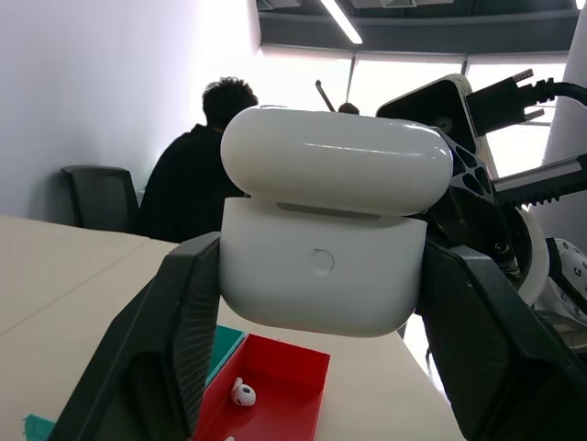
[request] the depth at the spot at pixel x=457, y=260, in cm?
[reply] 7.7 centimeters
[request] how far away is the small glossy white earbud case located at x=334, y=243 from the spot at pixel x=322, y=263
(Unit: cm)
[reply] 0.6 centimeters
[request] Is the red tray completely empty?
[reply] No, there is a small white earbud in it.
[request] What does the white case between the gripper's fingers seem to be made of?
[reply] It seems to be made of glossy plastic.
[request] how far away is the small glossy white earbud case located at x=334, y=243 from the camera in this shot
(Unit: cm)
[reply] 8.6 centimeters
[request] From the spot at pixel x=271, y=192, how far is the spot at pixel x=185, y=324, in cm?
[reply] 3.4 centimeters
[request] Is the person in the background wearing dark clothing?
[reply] Yes, the person is wearing a dark top.
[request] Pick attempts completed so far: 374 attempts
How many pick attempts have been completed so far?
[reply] 374 pick attempts have been completed so far.
